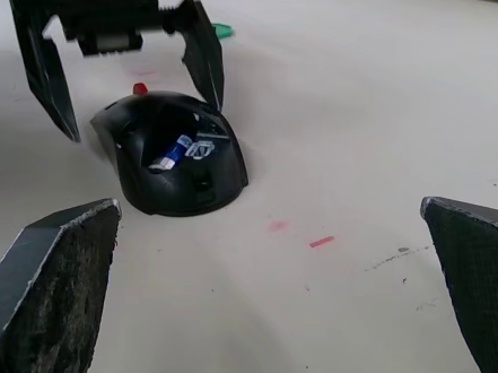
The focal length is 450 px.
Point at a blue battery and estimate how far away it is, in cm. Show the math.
Position in the image: (163, 164)
Edge pixels: (156, 170), (190, 138)
Span in the image = sqrt((190 - 156)**2 + (170 - 138)**2) = 47 px
Actual span ~ 2.3 cm
Distance = focal length * actual span / span in the image = 450 * 2.3 / 47 = 22.0 cm
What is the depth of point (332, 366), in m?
0.135
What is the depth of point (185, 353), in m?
0.140
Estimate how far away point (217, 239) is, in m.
0.189
